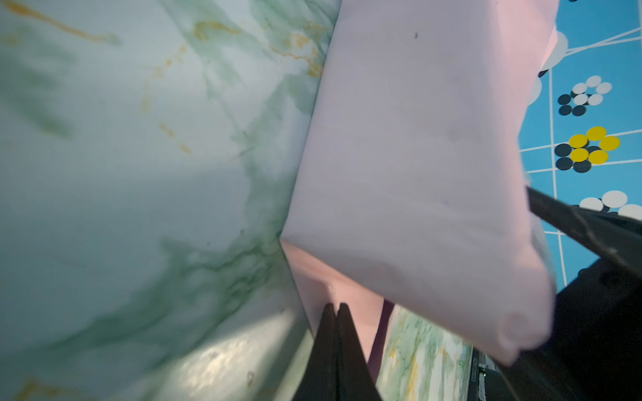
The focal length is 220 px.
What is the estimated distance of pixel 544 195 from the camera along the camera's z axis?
0.074 metres

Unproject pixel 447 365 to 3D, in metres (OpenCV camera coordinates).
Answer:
(0.134, 0.200, 0.267)

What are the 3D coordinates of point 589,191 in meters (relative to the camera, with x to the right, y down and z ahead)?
(0.562, 0.014, 0.496)

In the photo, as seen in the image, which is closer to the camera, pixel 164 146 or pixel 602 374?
pixel 164 146

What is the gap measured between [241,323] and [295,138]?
2.76 inches

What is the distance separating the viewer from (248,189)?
0.266ft

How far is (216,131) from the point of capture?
0.073 m

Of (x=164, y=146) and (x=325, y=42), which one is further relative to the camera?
(x=325, y=42)

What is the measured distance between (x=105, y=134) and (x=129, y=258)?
28 millimetres

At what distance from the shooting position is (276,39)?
98mm

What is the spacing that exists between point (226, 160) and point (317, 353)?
64mm

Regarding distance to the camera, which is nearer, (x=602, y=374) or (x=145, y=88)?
(x=145, y=88)

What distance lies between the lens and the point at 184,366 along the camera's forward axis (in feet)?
0.199

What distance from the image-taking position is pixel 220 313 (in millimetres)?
69

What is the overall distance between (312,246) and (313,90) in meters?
0.076

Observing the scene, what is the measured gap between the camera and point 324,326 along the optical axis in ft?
0.254

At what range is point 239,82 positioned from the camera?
0.082 meters

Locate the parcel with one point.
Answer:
(416, 155)
